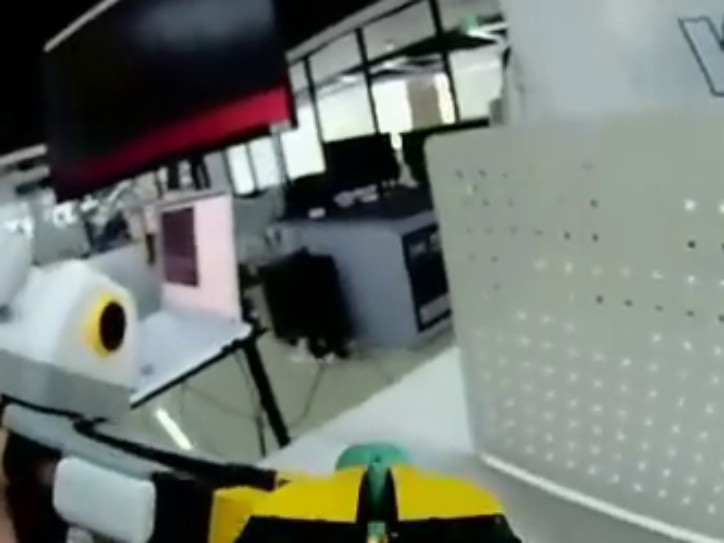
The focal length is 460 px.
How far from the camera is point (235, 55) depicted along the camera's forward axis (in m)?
0.600

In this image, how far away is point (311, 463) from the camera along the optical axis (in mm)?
571

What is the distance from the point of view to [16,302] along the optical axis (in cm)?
14.8

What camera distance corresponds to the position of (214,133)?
0.652 meters

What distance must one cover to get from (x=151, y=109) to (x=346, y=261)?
6.711 feet

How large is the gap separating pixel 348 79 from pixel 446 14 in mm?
1505

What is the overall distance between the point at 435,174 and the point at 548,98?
2484 mm

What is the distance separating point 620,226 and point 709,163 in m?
0.085

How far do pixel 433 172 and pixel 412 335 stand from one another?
2.210 meters

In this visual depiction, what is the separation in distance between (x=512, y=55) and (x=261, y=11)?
2.463 m

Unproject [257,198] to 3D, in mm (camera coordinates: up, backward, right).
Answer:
(882, -5489, -1276)

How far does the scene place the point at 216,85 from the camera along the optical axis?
62.4 cm

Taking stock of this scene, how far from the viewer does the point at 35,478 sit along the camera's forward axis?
4.86 inches

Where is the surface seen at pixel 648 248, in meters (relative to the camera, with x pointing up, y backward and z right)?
(0.014, -0.281, 0.203)

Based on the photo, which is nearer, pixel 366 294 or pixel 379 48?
pixel 366 294

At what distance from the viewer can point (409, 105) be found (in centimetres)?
428.7

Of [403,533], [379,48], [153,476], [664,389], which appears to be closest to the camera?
[403,533]

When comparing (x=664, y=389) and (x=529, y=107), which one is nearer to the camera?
(x=664, y=389)

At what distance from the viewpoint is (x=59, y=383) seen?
146 mm

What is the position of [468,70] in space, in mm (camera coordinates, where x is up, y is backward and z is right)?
(1753, -3683, 925)

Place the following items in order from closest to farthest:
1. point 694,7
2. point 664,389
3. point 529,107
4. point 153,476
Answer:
point 153,476 → point 664,389 → point 694,7 → point 529,107

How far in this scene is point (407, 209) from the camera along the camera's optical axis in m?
2.644

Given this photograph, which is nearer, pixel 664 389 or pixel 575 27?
pixel 664 389
